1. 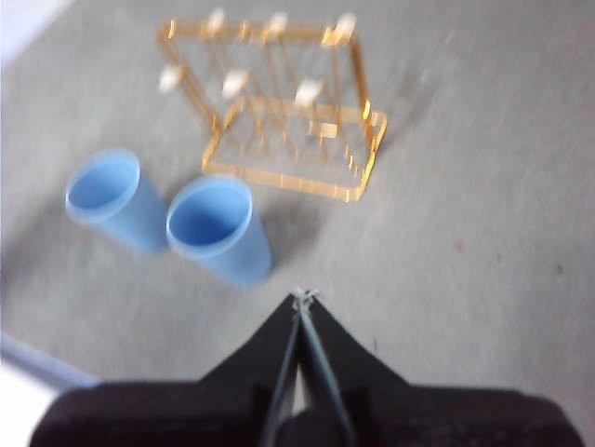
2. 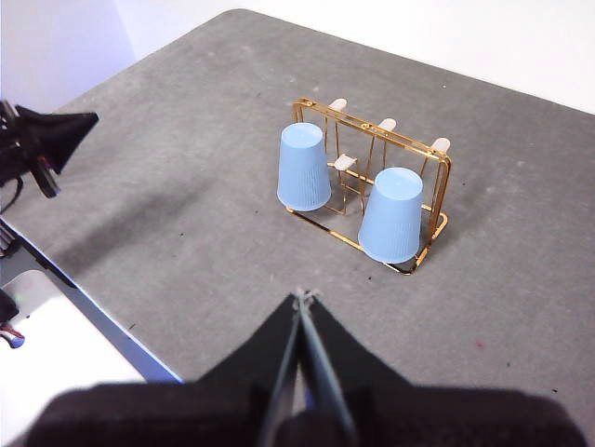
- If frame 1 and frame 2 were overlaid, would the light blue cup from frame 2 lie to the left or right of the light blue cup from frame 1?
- Right
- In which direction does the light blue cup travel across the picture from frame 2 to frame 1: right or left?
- Left
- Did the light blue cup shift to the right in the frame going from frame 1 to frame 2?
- Yes
